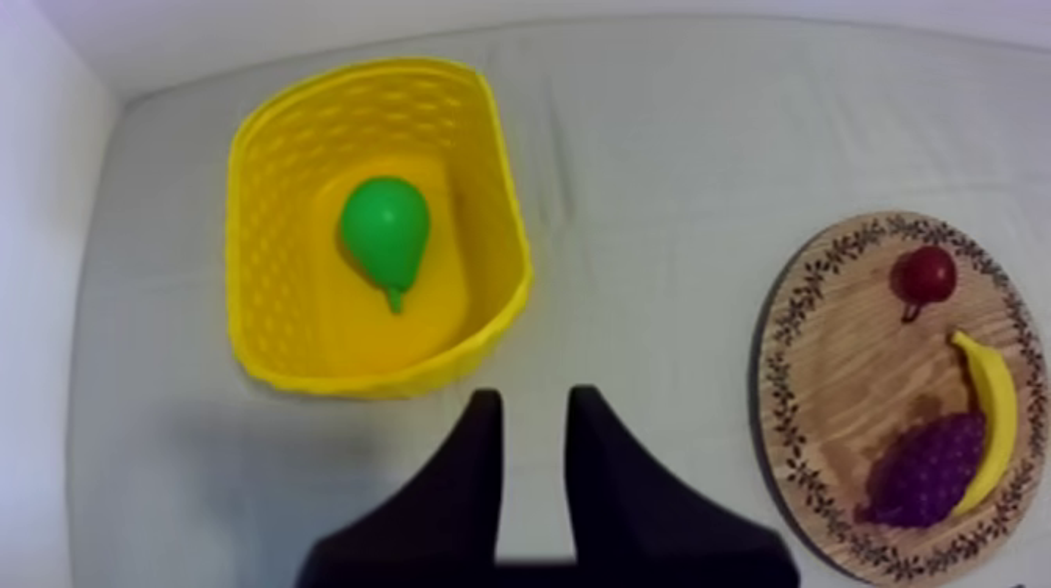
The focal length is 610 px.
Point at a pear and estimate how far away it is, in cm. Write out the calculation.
Location: (387, 227)
Edges: (368, 278), (401, 178)
Size in the image = √((401 − 368)² + (278 − 178)²) = 105 px
Real size ≈ 7.8 cm
Depth = focal length × real size ÷ size in the image = 610 × 7.8 ÷ 105 = 45.3 cm
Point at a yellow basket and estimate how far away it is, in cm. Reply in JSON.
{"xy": [266, 219], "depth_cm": 41.8}
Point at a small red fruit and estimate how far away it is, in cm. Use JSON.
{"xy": [923, 277], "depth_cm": 42.8}
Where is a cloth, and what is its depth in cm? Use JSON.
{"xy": [671, 155], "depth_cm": 51.0}
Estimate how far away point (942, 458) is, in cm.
36.5
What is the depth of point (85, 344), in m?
0.462
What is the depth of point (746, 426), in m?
0.434
